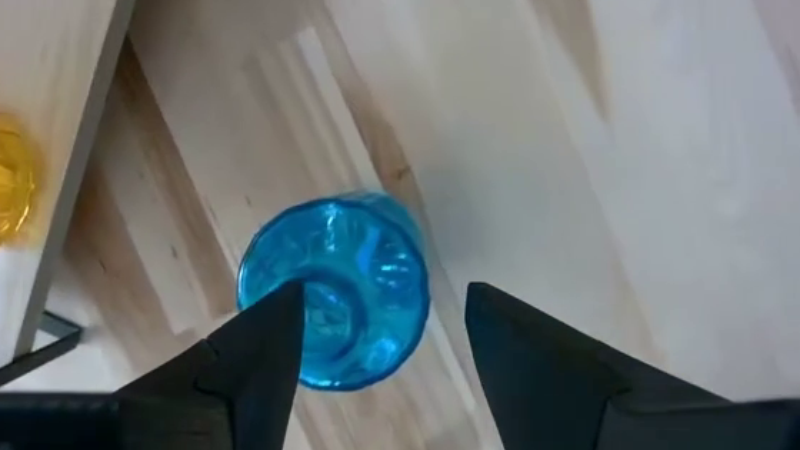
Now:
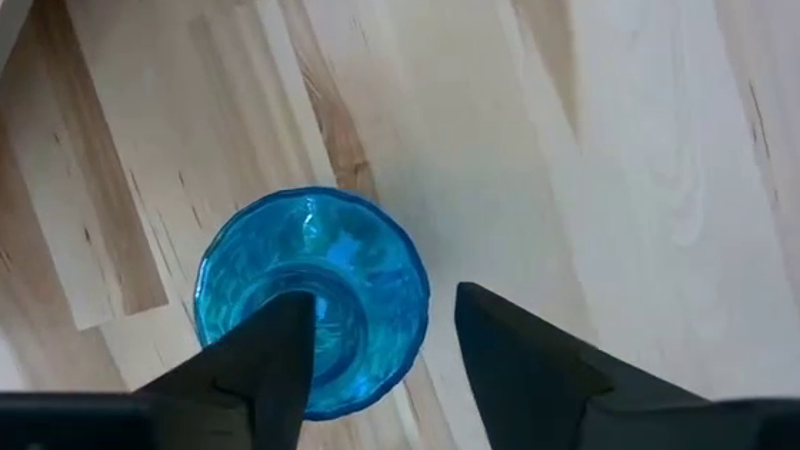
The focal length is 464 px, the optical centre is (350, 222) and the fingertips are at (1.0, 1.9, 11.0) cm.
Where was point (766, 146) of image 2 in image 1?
out of view
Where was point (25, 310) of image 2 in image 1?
[130, 318]
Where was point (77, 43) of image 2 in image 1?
[151, 92]
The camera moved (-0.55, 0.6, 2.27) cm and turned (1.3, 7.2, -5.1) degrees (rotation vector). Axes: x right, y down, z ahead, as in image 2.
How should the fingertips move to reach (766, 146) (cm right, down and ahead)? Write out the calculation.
In image 1: out of view, so can't triangulate
Depth by eye ≈ 19.4 cm
Right of the camera ≈ 17.7 cm
Down from the camera ≈ -3.2 cm
From the fingertips = (right, down, depth) - fingertips = (17.7, -3.2, 19.4) - (1.0, 1.9, 11.0) = (16.7, -5.1, 8.4) cm
Between the fingers? no
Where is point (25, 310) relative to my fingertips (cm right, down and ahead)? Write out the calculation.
In image 1: (130, 318)
Lens distortion: small, but the parallax is too slight for a reliable depth
Depth by eye ≈ 19.9 cm
Right of the camera ≈ -14.1 cm
Down from the camera ≈ 3.8 cm
From the fingertips = (right, down, depth) - fingertips = (-14.1, 3.8, 19.9) - (1.0, 1.9, 11.0) = (-15.1, 1.9, 8.9) cm
Between the fingers? no
